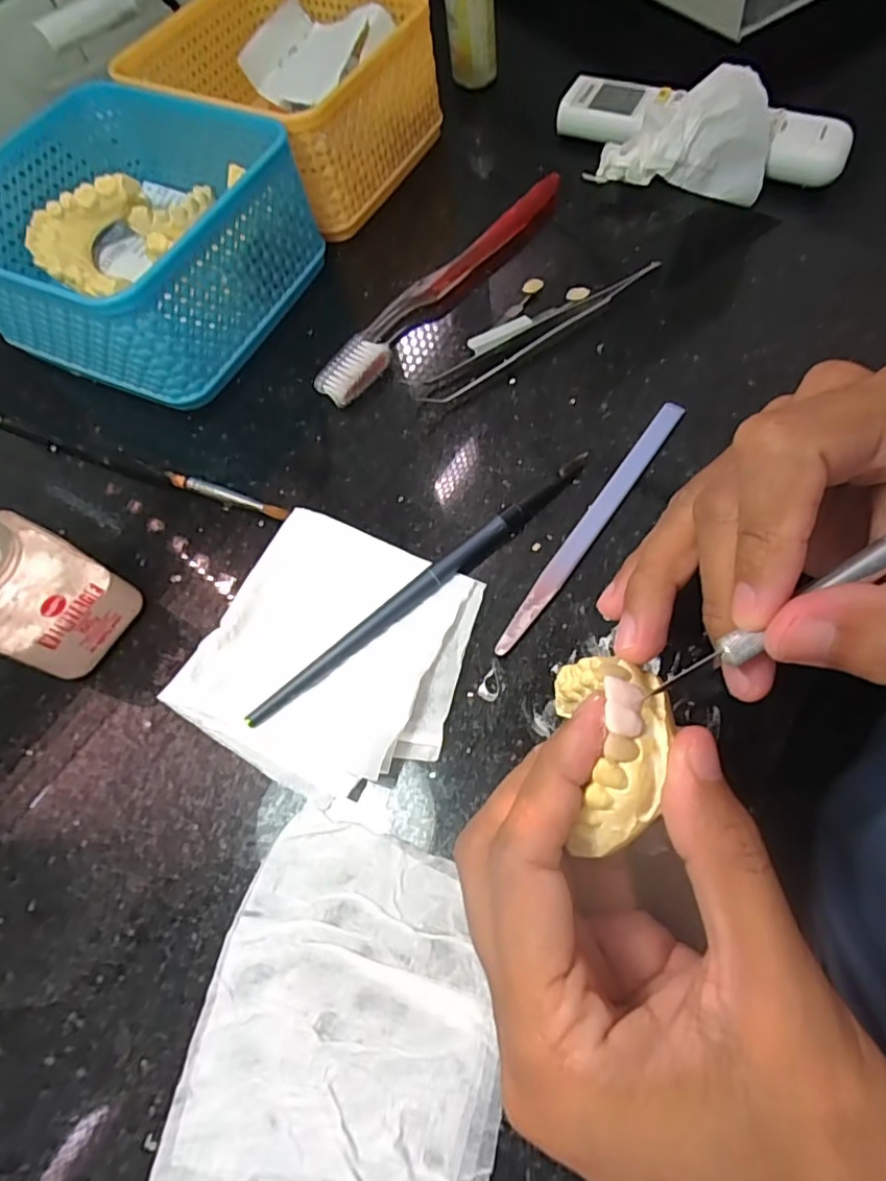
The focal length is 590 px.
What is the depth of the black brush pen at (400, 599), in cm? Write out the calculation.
Opposite edges: (246, 720), (580, 471)
Real size across the view ~ 16.4 cm
Size in the image = sqrt((580 - 246)**2 + (720 - 471)**2) = 417 px
Distance from the camera = focal length * real size / size in the image = 590 * 16.4 / 417 = 23.2 cm
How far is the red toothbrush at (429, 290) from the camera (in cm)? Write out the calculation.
Opposite edges: (324, 397), (552, 172)
Real size across the view ~ 16.5 cm
Size in the image = sqrt((552 - 324)**2 + (397 - 172)**2) = 320 px
Distance from the camera = focal length * real size / size in the image = 590 * 16.5 / 320 = 30.4 cm
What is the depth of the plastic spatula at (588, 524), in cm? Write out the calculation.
Opposite edges: (678, 406), (496, 657)
Real size across the view ~ 12.8 cm
Size in the image = sqrt((678 - 496)**2 + (657 - 406)**2) = 310 px
Distance from the camera = focal length * real size / size in the image = 590 * 12.8 / 310 = 24.4 cm
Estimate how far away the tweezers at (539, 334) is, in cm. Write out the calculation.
Opposite edges: (417, 397), (659, 262)
Real size across the view ~ 13.5 cm
Size in the image = sqrt((659 - 417)**2 + (397 - 262)**2) = 277 px
Distance from the camera = focal length * real size / size in the image = 590 * 13.5 / 277 = 28.8 cm
